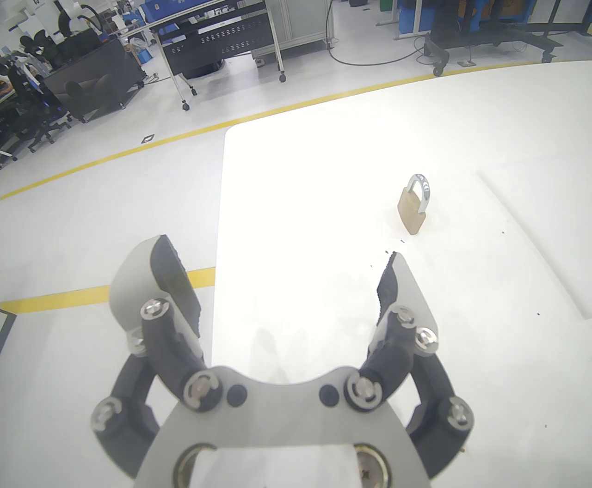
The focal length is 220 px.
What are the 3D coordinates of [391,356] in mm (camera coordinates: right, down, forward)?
(34, 37, 71)

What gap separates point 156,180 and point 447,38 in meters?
2.632

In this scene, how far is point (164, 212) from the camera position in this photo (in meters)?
1.452

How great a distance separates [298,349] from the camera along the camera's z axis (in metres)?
0.212

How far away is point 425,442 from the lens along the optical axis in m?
0.064

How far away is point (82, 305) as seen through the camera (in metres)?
1.187

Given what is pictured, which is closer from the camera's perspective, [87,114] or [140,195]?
[140,195]

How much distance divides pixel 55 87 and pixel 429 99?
4.173 m

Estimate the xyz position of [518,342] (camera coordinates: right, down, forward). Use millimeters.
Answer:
(203, 87, 177)

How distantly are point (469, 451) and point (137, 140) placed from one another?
9.437 ft

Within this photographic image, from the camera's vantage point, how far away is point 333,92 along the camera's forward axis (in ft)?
6.142

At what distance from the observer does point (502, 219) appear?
0.239 meters

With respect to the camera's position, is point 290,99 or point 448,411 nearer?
point 448,411

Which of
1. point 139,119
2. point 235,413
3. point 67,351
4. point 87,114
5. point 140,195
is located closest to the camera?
point 235,413

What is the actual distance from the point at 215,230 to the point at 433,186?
1.150m

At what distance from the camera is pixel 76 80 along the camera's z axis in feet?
8.149

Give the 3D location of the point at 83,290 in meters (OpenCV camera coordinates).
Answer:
(-1.208, 0.278, 1.245)

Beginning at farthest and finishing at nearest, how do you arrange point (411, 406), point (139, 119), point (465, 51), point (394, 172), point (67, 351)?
point (139, 119) → point (465, 51) → point (67, 351) → point (394, 172) → point (411, 406)

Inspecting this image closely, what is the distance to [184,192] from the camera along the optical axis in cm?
152.8

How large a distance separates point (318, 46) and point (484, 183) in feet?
11.060

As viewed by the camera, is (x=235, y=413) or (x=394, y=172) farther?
(x=394, y=172)

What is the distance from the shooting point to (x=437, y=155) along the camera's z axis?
0.309 m

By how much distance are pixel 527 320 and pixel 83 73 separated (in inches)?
163.49
